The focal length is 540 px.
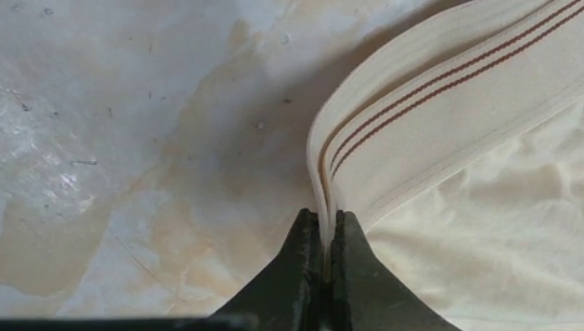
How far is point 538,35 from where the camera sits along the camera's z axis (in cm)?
14.9

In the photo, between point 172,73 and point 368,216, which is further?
point 368,216

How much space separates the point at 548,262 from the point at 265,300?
140 mm

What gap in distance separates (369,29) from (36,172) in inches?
3.58

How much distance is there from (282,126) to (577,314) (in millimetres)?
142

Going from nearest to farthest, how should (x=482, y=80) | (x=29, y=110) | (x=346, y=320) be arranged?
(x=346, y=320) → (x=29, y=110) → (x=482, y=80)

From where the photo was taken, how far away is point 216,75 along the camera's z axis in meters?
0.136

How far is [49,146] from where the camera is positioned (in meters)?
0.133

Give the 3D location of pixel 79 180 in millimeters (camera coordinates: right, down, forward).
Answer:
(-53, 4, 140)

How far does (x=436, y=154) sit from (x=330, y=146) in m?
0.034

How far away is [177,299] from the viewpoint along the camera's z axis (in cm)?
16.9

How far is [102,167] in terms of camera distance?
0.459 feet

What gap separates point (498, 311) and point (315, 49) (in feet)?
0.397

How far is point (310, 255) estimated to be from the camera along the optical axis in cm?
11.0

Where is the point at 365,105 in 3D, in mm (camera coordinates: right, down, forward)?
(20, -17, 148)

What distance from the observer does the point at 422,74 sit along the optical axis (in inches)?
5.76

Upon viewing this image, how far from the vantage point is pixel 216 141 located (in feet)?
0.476

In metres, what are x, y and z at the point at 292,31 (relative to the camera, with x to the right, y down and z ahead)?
(0.000, -0.034, 0.135)

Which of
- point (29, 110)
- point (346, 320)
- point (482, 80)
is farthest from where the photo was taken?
point (482, 80)

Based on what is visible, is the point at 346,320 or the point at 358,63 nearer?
the point at 346,320

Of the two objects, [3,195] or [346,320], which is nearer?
[346,320]

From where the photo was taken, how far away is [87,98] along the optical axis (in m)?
0.130

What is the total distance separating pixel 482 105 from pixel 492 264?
0.062 meters
